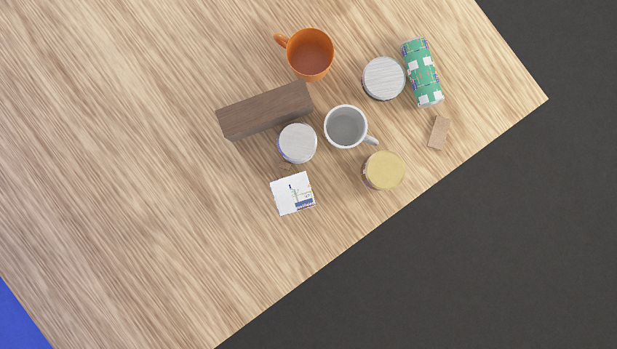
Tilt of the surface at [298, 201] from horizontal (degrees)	0
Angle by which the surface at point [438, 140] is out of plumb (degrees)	90
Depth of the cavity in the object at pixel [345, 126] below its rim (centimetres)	8.7
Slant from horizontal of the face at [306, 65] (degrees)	0
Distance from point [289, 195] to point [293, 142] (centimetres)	14.6
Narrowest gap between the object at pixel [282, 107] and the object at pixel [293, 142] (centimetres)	1.3
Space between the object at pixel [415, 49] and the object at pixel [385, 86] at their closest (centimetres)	0.6
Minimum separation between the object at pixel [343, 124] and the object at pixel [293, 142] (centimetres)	1.7
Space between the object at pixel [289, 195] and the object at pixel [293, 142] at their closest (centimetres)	2.2
